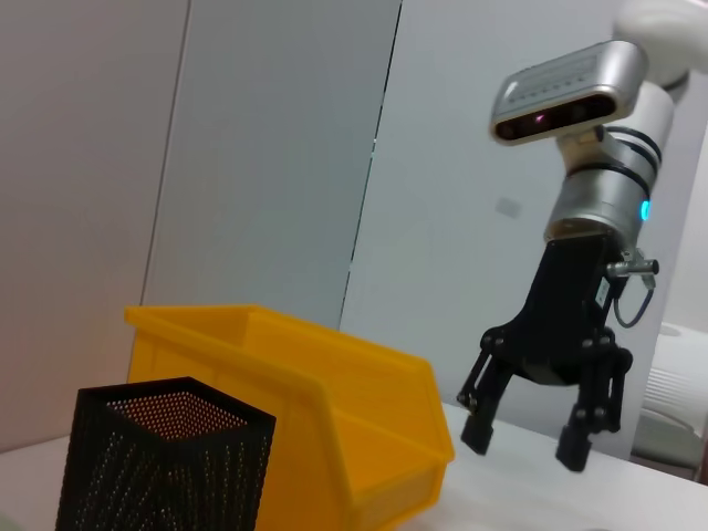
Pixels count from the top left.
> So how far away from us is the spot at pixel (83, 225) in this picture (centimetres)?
~52.0 cm
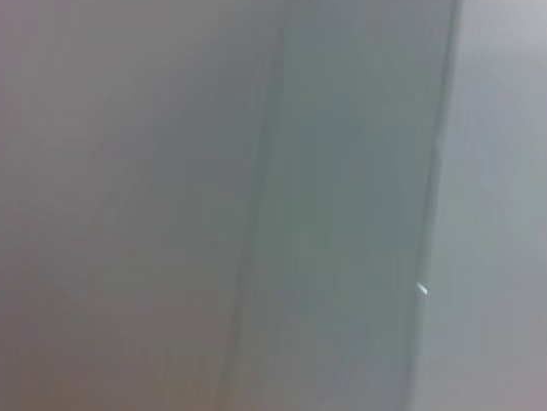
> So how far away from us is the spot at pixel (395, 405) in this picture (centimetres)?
~90.8 cm
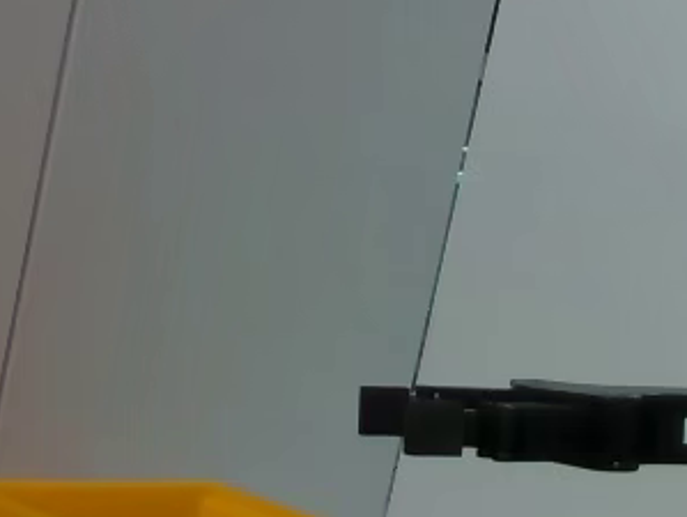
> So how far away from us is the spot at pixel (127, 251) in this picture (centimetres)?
~66.3 cm
